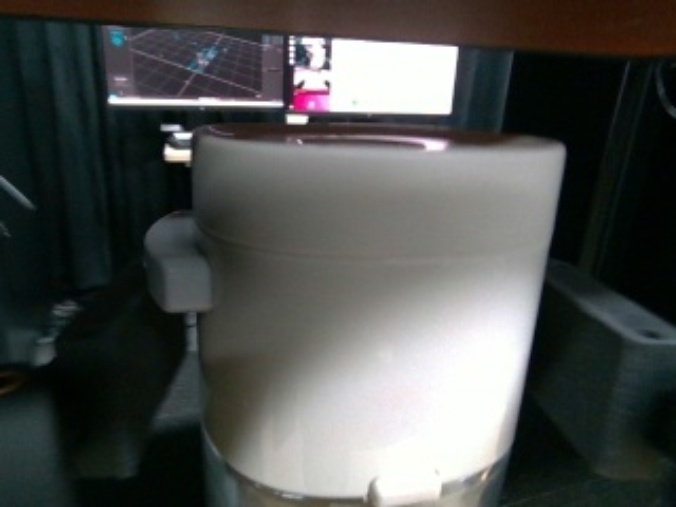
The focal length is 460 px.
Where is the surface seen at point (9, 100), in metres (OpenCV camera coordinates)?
(-0.931, -0.435, 1.212)

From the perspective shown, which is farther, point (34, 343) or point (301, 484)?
point (34, 343)

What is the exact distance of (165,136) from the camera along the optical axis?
1.515 m

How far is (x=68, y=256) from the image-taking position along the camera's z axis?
1.537m

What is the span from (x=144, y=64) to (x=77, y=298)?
0.880m

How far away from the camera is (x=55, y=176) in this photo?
1439 millimetres

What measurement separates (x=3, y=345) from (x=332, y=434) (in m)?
1.361

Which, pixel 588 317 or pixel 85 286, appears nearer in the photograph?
pixel 588 317

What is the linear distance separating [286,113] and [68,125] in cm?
71.0

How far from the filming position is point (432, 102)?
1493mm

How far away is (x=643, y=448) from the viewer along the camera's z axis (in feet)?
0.260

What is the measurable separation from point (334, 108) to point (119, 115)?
71.1 centimetres

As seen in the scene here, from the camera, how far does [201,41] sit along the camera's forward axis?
127.9 centimetres

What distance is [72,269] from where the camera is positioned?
1.559 m

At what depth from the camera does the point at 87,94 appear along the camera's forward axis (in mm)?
1395

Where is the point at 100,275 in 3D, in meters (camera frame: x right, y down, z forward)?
(-0.875, 0.082, 1.610)

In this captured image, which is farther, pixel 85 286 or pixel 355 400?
pixel 85 286

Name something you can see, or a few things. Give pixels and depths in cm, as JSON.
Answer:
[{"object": "upright white canister", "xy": [370, 315], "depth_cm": 6.3}]
